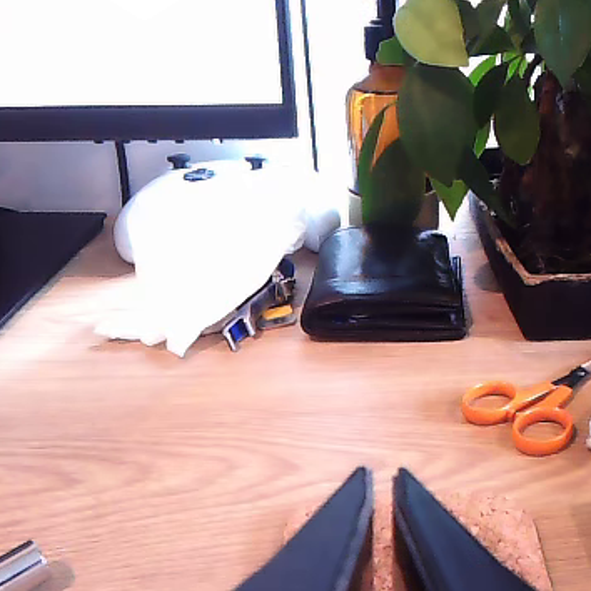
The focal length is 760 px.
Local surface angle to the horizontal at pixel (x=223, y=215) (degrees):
27
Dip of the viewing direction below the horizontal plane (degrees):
28
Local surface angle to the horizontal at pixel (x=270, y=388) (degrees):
0
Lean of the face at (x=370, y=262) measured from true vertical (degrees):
90
